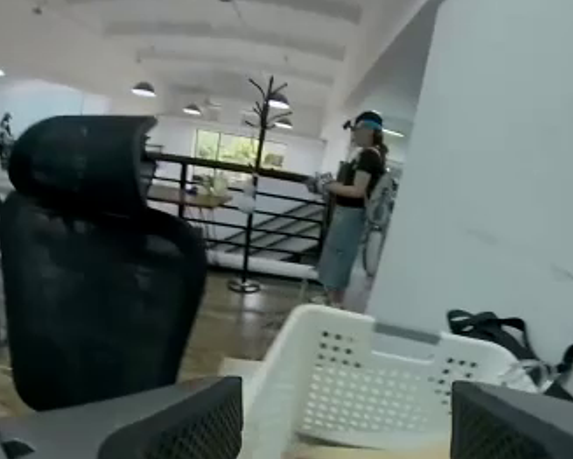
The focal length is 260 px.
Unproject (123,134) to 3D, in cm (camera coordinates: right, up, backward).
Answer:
(-23.1, 13.5, -35.3)

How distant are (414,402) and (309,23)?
202.52 inches

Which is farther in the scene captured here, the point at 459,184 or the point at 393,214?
the point at 393,214

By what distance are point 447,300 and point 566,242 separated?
1.387ft

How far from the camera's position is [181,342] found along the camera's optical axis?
390 mm

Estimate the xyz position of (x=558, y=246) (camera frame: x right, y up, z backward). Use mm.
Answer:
(519, -20, -353)

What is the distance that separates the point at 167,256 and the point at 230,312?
175.8 centimetres

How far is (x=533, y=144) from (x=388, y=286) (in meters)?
0.91

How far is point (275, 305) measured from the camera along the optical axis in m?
2.19

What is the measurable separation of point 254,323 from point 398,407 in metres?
1.77

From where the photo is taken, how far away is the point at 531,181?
44.4 centimetres

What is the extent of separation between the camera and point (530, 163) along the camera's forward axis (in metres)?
0.45

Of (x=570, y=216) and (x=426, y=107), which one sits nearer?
(x=570, y=216)

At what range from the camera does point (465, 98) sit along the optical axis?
2.489ft

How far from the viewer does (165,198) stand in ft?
6.57

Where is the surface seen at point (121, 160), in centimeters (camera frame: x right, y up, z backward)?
(-23.2, 9.8, -35.5)

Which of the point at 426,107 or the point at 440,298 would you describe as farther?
the point at 426,107

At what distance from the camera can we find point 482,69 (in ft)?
2.17

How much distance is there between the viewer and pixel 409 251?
1048 millimetres

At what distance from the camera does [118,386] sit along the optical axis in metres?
0.40

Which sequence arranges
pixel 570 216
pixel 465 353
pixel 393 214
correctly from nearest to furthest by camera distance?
pixel 465 353, pixel 570 216, pixel 393 214

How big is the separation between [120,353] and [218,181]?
2032 millimetres

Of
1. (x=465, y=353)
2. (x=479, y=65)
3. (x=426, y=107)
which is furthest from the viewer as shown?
(x=426, y=107)
